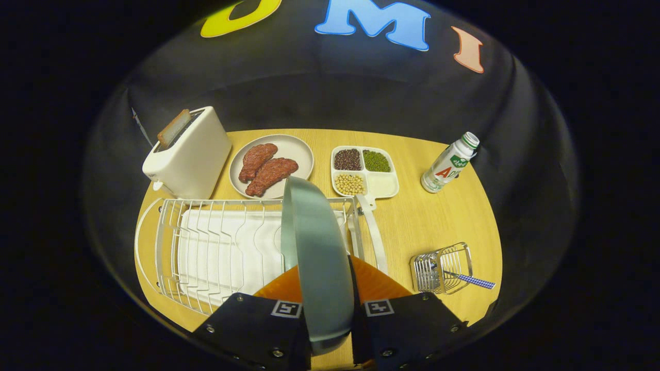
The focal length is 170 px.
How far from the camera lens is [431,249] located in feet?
0.98

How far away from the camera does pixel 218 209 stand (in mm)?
297

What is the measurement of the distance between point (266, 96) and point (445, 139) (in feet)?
2.51

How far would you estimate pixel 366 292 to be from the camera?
0.260 feet

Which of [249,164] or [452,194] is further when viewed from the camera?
[452,194]

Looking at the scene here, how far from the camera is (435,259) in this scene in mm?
219

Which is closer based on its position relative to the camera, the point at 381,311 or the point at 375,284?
the point at 381,311

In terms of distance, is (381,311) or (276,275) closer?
(381,311)

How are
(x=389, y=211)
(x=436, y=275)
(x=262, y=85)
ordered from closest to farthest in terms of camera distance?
(x=436, y=275), (x=389, y=211), (x=262, y=85)

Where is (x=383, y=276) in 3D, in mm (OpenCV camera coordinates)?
(32, 64, 95)

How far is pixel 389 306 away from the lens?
0.196 ft

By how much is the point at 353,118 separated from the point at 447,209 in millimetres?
454

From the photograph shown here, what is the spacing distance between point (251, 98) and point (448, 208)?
68.3 cm

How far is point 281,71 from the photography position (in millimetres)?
347

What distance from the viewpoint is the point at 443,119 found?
20.85 inches

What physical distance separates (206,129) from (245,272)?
341 millimetres

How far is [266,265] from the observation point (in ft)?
0.83

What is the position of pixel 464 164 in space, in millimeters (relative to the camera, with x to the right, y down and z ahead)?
(273, -66, 273)

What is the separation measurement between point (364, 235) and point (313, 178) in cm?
17.8

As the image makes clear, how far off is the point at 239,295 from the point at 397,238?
30.7 centimetres

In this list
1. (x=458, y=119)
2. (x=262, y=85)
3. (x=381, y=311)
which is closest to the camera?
(x=381, y=311)

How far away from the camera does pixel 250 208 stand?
0.31 meters

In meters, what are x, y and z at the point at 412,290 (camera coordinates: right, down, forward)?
(0.151, 0.219, 0.247)
